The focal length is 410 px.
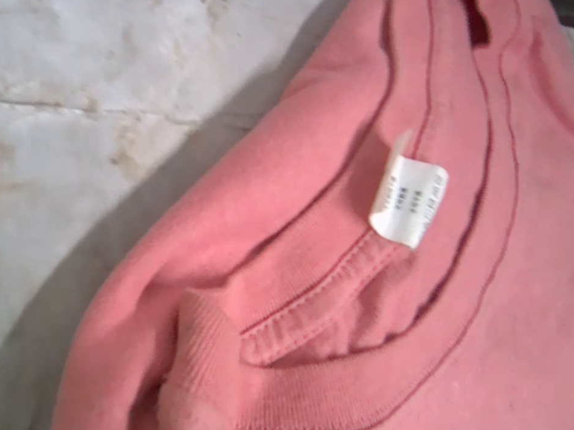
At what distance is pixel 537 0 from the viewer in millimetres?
205

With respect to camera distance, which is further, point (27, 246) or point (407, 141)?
point (407, 141)

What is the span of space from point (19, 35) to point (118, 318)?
0.070 metres

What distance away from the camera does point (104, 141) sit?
10.1cm

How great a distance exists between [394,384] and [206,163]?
0.079 m

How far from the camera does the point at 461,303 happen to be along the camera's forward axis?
14.3 cm

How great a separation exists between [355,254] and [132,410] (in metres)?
0.072

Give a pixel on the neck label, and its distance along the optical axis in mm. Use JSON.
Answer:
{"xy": [405, 194], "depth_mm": 130}

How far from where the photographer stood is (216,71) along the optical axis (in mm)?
126

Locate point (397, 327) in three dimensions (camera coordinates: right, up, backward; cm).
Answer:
(3.0, -3.1, -12.6)

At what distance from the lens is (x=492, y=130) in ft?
0.567

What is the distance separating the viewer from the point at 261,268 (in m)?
0.108

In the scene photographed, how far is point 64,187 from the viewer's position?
9.2cm

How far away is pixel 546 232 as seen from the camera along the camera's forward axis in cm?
18.2

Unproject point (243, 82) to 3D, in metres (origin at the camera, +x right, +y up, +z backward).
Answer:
(-0.015, 0.039, -0.132)

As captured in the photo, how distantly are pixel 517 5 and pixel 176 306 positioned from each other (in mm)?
181

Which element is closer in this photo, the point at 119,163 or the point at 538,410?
the point at 119,163

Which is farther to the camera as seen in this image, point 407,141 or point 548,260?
point 548,260
